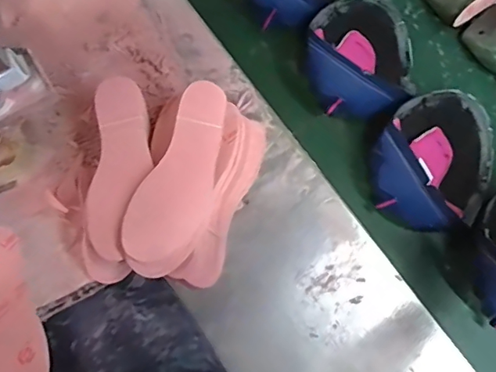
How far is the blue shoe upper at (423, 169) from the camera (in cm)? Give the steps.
Edges: (435, 90), (435, 231)
Physical size ≈ 18.2 cm
Apparent size = 231 - 90 = 141 px
Focal length ≈ 490 px
Distance = focal length * physical size / apparent size = 490 * 18.2 / 141 = 63.2 cm
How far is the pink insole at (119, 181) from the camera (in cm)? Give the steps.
Edges: (128, 78), (112, 260)
Physical size ≈ 20.4 cm
Apparent size = sqrt((128 - 112)^2 + (260 - 78)^2) = 183 px
Distance = focal length * physical size / apparent size = 490 * 20.4 / 183 = 54.6 cm
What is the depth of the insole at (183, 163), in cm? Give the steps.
Edges: (222, 90), (139, 261)
Physical size ≈ 20.8 cm
Apparent size = sqrt((222 - 139)^2 + (261 - 90)^2) = 190 px
Distance = focal length * physical size / apparent size = 490 * 20.8 / 190 = 53.6 cm
